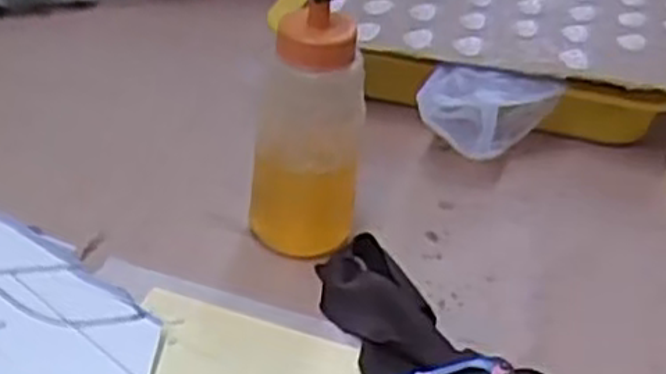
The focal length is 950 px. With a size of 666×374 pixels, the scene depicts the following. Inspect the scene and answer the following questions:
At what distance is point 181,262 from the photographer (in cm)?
44.3

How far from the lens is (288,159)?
427 millimetres

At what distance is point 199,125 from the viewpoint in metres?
0.545

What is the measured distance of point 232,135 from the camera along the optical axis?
53.5 centimetres

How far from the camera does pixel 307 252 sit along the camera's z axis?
456mm

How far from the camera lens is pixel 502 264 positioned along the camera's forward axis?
46.0cm

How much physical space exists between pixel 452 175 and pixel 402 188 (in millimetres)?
30

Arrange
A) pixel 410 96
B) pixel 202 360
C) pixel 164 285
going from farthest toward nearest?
pixel 410 96 → pixel 164 285 → pixel 202 360

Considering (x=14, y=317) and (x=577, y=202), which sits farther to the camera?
(x=577, y=202)

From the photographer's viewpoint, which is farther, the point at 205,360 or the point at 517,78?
the point at 517,78

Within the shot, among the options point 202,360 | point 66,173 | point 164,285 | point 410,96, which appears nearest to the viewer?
point 202,360

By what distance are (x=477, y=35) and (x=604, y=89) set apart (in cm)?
7.8

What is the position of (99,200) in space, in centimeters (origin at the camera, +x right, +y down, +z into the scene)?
(-11.9, 0.7, 48.1)

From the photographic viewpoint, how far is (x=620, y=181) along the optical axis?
53.3 centimetres

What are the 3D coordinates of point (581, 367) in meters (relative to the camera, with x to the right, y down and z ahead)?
(0.104, 0.076, 0.405)

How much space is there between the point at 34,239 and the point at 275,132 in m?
0.121

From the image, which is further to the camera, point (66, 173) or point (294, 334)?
point (66, 173)

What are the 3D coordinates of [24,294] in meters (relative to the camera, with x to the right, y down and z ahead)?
(-0.133, 0.046, 0.403)

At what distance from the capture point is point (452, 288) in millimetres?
444

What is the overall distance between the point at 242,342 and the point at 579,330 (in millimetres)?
150

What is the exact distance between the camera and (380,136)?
553mm

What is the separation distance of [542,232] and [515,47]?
0.121 metres

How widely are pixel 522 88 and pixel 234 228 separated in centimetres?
17.3
